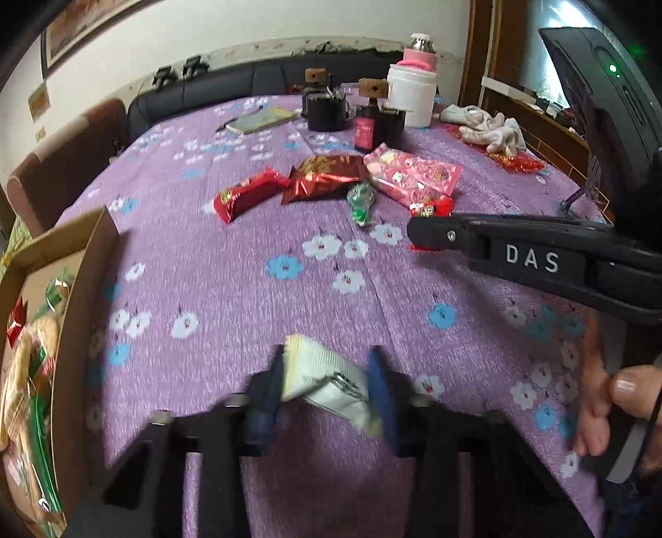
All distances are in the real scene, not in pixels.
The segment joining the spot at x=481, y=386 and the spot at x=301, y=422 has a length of 10 centimetres.
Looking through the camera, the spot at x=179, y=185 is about 24 centimetres away.
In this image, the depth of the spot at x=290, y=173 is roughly 22 centimetres.
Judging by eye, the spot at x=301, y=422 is 11 centimetres from the camera.
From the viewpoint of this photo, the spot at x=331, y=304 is 15 centimetres away.
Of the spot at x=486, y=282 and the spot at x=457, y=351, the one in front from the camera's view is the spot at x=457, y=351.
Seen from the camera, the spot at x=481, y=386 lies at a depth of 11 centimetres.
